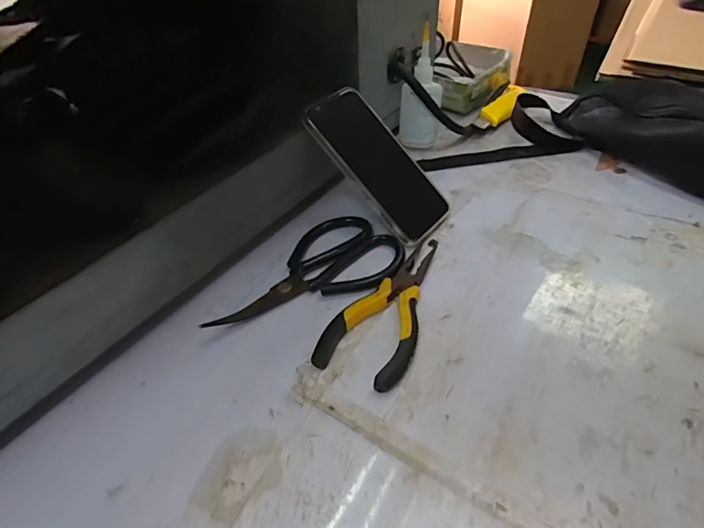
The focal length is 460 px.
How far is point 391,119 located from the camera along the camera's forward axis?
58.2 cm

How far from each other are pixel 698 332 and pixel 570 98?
437mm

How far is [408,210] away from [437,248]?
45 mm

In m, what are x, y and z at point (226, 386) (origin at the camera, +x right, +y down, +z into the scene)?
(-0.089, 0.088, 0.328)

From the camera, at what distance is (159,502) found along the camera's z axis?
0.28 m

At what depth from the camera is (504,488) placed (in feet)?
0.89

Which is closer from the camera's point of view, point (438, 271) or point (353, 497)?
point (353, 497)

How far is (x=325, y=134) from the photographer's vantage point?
42.8 cm

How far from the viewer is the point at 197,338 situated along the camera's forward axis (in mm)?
360

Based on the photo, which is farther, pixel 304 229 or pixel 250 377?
pixel 304 229

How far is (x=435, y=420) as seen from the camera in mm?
305

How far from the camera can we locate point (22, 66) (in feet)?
1.39

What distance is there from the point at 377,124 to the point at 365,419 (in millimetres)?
293

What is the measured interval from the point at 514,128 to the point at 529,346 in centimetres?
34.4

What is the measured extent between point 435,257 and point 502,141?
24.9 centimetres

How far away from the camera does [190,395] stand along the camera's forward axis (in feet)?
1.06

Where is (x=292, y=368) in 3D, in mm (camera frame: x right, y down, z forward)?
(-44, 78, 343)

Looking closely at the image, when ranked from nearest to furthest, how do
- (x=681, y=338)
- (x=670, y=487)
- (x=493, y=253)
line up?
(x=670, y=487), (x=681, y=338), (x=493, y=253)

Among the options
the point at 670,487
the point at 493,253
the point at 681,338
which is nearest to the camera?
the point at 670,487

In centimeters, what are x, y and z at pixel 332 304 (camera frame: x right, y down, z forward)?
(-1.7, 3.4, 38.7)

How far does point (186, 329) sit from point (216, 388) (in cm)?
6.5

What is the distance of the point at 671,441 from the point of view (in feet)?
0.95

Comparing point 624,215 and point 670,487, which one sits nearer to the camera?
point 670,487
